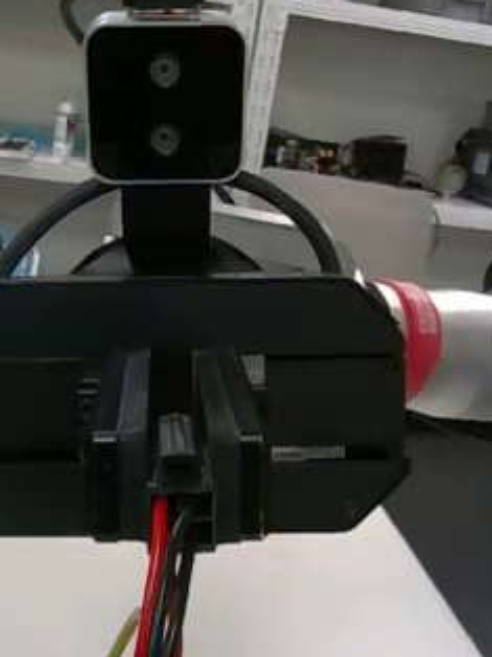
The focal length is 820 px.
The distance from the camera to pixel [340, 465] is 21.4 centimeters.
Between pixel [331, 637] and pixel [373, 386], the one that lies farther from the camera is pixel [331, 637].
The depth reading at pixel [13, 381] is 20.9 centimeters.
